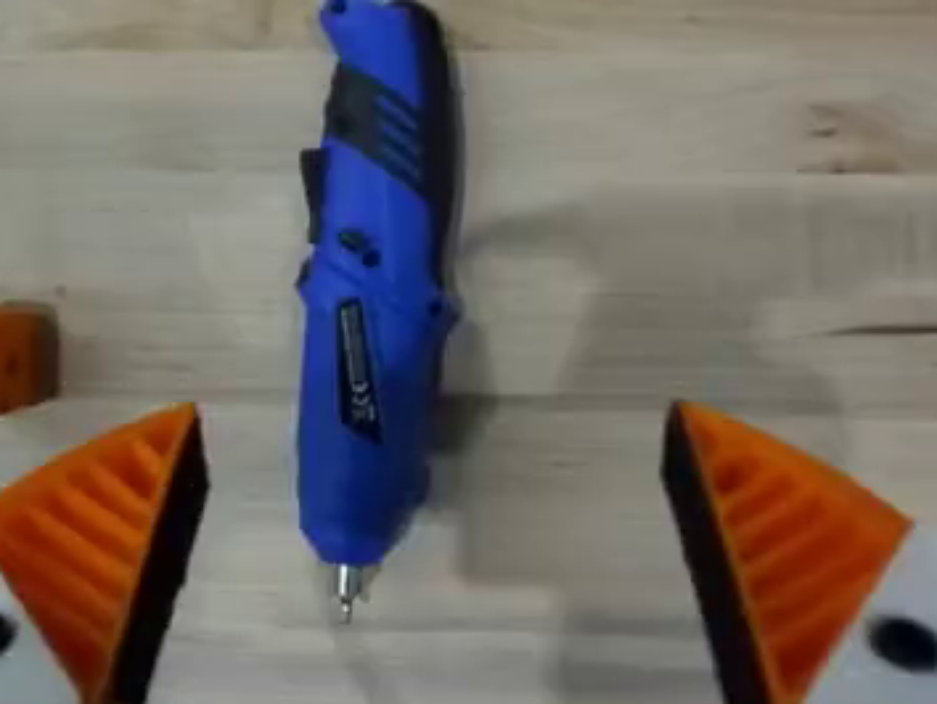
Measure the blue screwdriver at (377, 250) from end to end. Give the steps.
Actual size ≈ 20.1 cm
Endpoints: (371, 573), (382, 4)
Apparent size = √((382 − 371)² + (573 − 4)²) = 569 px
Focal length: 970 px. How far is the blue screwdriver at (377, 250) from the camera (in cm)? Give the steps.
Depth = focal length × actual size / apparent size = 970 × 20.1 / 569 = 34.3 cm
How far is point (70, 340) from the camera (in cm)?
38.5
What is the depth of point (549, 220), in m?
0.371
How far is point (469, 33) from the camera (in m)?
0.368
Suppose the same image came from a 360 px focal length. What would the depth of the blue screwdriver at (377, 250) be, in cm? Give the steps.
Depth = focal length × actual size / apparent size = 360 × 20.1 / 569 = 12.7 cm
